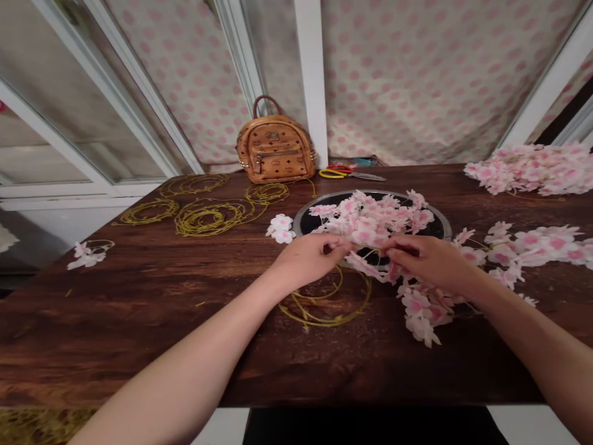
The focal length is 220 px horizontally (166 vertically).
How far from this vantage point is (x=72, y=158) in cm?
79.0

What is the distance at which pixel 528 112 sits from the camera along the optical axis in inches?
21.77

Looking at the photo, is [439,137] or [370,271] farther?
[439,137]

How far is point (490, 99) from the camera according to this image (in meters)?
0.57

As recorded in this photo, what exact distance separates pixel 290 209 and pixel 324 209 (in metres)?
0.11

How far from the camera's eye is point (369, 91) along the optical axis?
1.977ft

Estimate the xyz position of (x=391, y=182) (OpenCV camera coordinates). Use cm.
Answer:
(26.1, -14.5, 57.7)

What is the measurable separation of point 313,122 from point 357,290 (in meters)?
0.57

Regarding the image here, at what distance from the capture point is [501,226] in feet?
1.15

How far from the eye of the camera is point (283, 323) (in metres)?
0.29

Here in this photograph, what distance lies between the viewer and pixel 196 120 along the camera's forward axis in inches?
27.63

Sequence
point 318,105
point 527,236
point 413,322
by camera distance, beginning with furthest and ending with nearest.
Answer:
point 318,105 → point 527,236 → point 413,322

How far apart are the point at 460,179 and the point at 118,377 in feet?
2.67

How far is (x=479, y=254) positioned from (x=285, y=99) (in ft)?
2.29

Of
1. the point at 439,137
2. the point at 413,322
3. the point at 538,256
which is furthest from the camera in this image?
the point at 439,137

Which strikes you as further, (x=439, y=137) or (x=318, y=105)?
(x=439, y=137)

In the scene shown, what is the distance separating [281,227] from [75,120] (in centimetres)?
84.9

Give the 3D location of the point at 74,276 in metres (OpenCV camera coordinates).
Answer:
(-0.377, 0.123, 0.420)

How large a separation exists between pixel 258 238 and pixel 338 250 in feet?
0.66

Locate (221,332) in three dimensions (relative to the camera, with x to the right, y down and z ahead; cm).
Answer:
(-7.1, 14.1, 21.9)

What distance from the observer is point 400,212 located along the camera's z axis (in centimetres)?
37.6

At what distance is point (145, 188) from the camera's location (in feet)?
2.88
